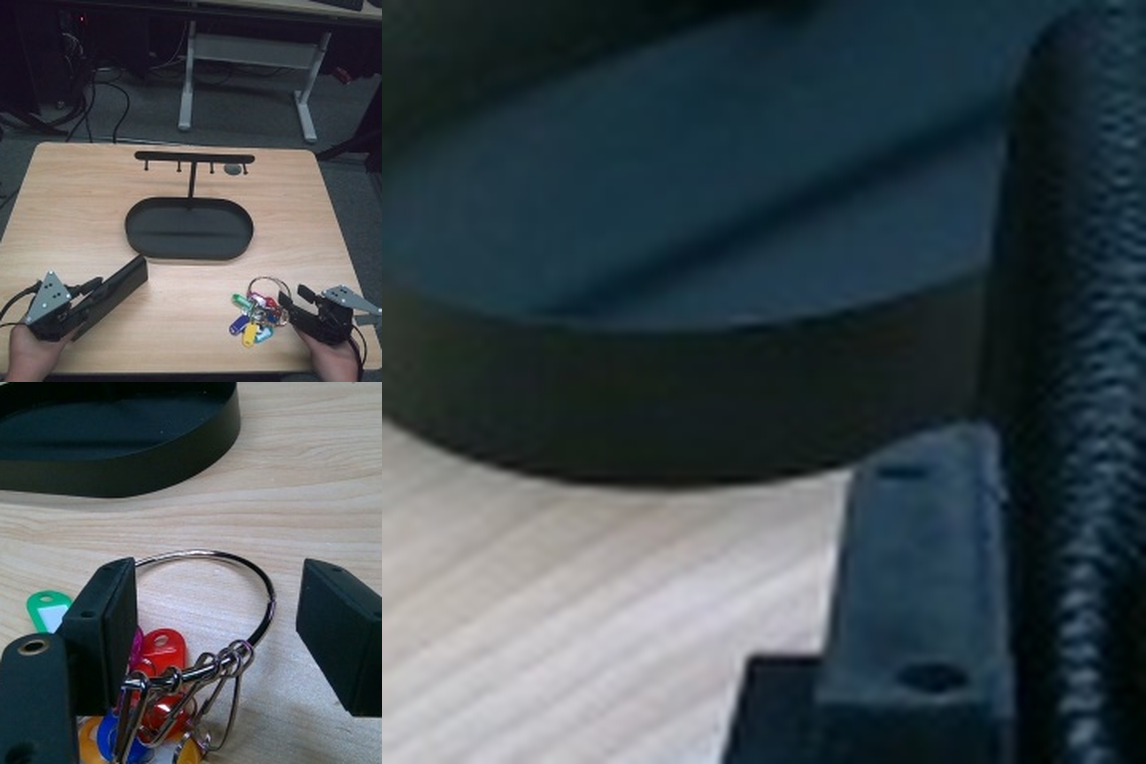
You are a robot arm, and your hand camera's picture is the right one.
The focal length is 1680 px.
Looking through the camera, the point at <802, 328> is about 24 cm away.
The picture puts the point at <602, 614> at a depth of 24 cm.
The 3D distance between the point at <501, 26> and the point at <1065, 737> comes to 28 cm.
